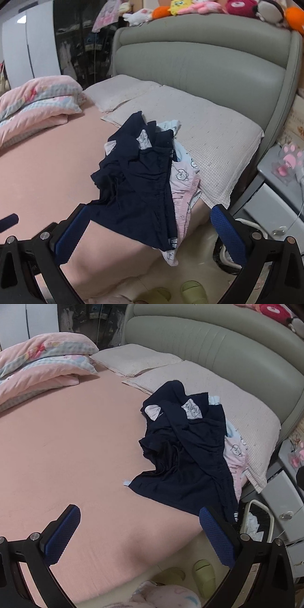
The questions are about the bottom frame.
Can you tell how far the pink bed sheet @ [52, 453] is from the camera? Give it in centimeters. A rough figure will do. Format: JSON Answer: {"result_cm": 33}
Can you tell how far the crumpled navy garment @ [184, 453] is from the camera? Give it in centimeters. A rough figure will do. Format: JSON Answer: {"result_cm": 32}
Can you tell how far the bin @ [256, 521] is from the camera? Give it in centimeters. A rough figure will do. Format: JSON Answer: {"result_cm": 48}
Can you tell how far the point at [103, 432] is from the camera? Give it in centimeters. A rough figure will do. Format: JSON Answer: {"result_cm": 38}
